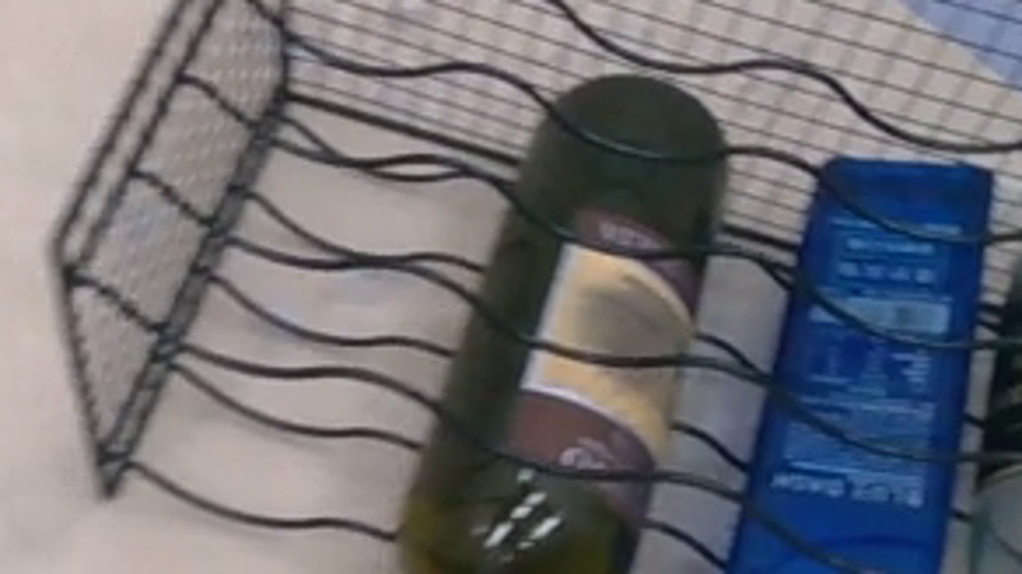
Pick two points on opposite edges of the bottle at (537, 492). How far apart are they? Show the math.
Physical size ≈ 6.9 cm
Opposite edges: (424, 455), (640, 527)
Apparent size = sqrt((640 - 424)^2 + (527 - 455)^2) = 228 px
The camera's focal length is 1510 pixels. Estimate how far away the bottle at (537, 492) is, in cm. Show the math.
Depth = focal length * physical size / apparent size = 1510 * 6.9 / 228 = 45.7 cm
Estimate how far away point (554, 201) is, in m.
0.51
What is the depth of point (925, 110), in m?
0.64
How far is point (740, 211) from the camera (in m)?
0.60
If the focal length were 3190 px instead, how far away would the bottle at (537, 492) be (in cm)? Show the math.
Depth = focal length * physical size / apparent size = 3190 * 6.9 / 228 = 96.5 cm
